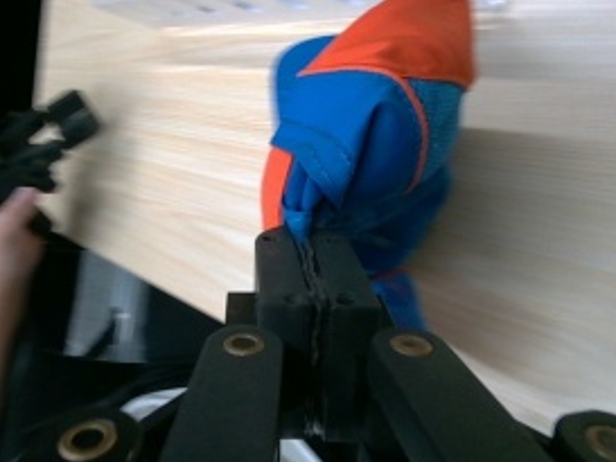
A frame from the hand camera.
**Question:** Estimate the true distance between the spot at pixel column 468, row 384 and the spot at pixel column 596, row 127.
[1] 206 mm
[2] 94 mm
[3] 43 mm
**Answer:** 1

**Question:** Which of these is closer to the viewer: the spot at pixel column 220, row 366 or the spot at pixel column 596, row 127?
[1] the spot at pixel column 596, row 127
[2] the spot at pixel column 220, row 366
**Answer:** 2

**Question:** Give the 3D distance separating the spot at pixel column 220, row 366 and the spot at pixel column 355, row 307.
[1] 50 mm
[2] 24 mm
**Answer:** 2

